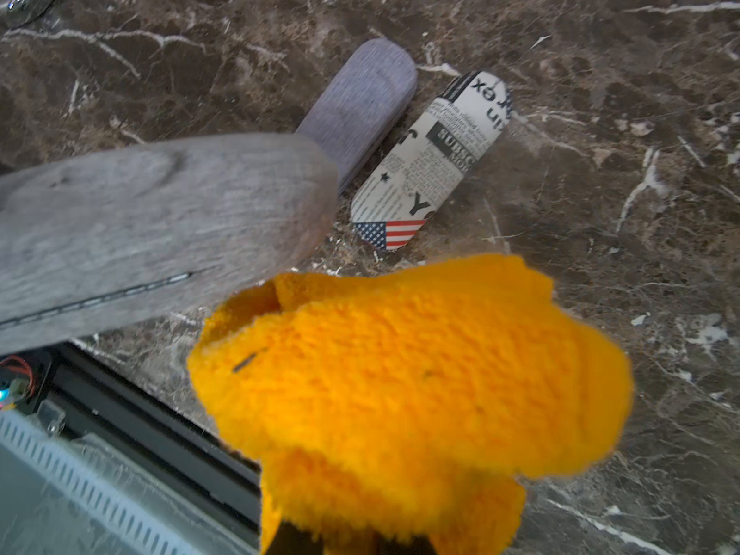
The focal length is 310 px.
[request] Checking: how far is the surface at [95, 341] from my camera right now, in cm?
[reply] It's 32.6 centimeters away.
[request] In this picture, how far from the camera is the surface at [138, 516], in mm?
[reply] About 302 millimeters from the camera.
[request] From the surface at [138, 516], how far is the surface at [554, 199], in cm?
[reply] Roughly 48.9 centimeters.
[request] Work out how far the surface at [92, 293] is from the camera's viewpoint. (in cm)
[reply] It's 8.1 centimeters away.
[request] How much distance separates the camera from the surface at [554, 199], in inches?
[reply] That's 10.9 inches.
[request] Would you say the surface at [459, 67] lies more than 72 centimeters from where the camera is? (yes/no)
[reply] no
